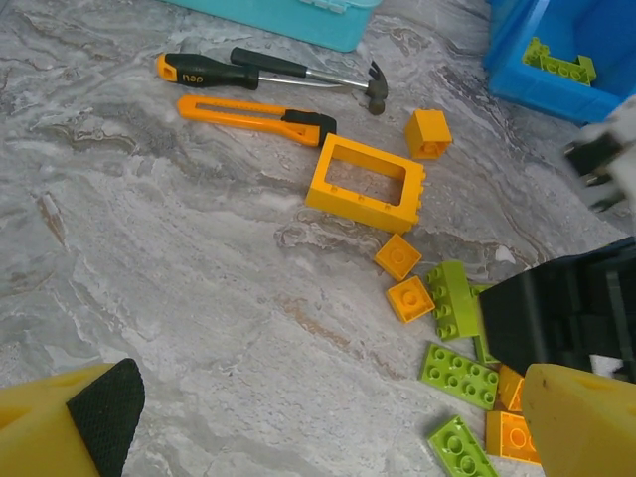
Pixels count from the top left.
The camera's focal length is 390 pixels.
> For a vector drawn from the hammer at pixel (376, 88) to the black-and-orange screwdriver at pixel (193, 70) in image coordinates, does its horizontal component point right or left?
(A) left
(B) right
(A)
> Which side of the frame should the arm head for if it wants to touch the black-and-orange screwdriver at pixel (193, 70): right or left?
(A) left
(B) right
(A)
